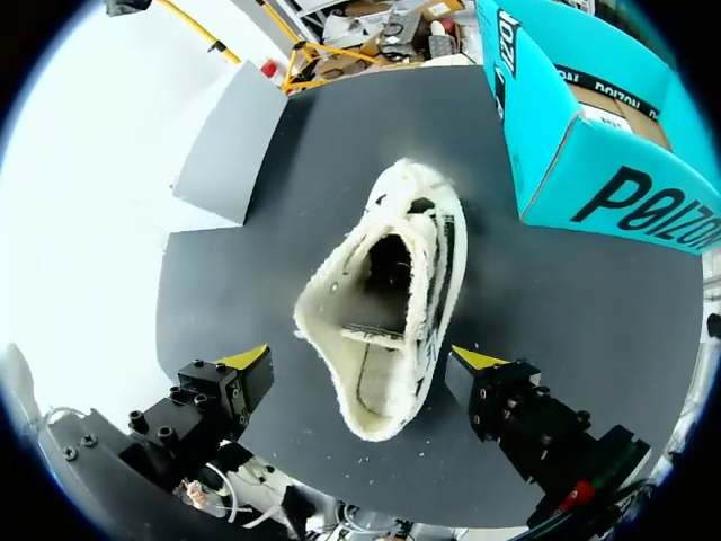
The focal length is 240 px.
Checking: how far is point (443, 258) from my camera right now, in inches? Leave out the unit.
6.9
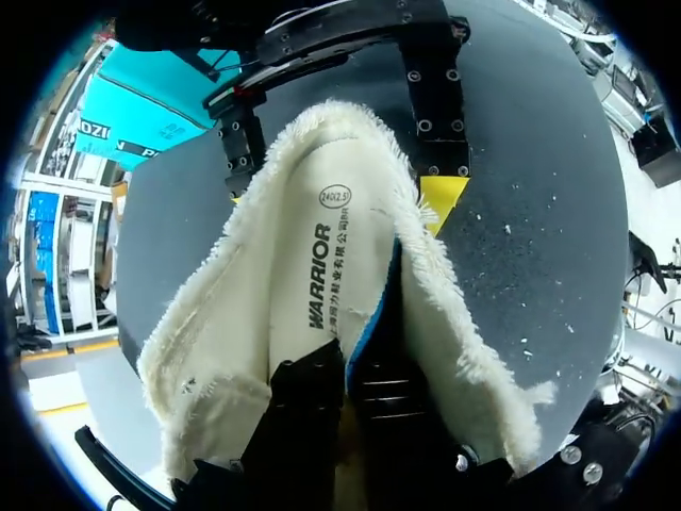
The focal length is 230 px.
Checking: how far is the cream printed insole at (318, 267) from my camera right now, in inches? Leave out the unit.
4.1
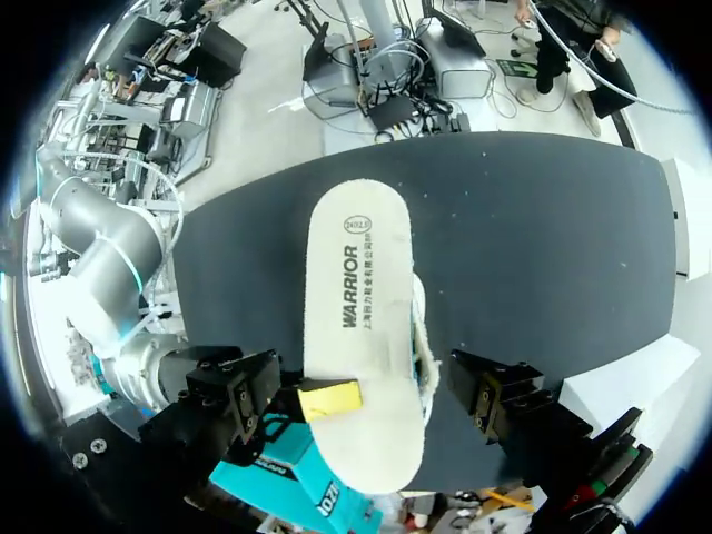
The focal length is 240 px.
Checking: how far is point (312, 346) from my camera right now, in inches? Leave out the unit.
5.7
